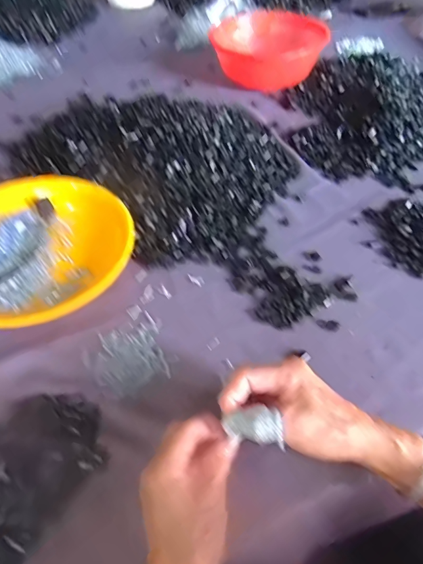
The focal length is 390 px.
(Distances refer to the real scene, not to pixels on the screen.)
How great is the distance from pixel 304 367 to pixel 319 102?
2.098 feet

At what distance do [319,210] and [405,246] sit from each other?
13.0 cm

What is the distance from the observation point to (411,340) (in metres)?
0.44

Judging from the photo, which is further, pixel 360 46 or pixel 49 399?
pixel 360 46

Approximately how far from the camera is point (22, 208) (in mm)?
545

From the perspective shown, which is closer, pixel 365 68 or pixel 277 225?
pixel 277 225

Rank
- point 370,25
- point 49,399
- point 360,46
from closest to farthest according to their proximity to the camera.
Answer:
point 49,399 → point 360,46 → point 370,25

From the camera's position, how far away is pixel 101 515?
33.3 centimetres

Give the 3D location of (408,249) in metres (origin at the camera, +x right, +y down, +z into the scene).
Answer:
(0.263, -0.043, 0.523)

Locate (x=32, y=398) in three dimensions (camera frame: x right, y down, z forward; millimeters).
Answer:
(-180, 117, 389)

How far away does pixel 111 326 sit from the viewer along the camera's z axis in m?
0.45

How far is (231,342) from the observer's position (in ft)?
1.43

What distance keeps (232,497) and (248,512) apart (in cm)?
2.1

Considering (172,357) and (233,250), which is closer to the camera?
(172,357)

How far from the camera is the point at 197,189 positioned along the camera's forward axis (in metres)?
0.55

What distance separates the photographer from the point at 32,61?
3.071 ft

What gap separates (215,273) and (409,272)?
0.25 metres

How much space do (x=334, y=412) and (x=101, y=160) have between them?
0.46 meters

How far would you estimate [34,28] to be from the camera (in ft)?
3.37

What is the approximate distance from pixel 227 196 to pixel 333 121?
12.38 inches

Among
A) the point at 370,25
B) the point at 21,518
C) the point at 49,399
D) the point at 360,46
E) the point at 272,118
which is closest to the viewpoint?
the point at 21,518

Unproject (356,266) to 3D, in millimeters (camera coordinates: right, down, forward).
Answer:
(190, -20, 513)

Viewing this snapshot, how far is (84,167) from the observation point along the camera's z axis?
0.57m
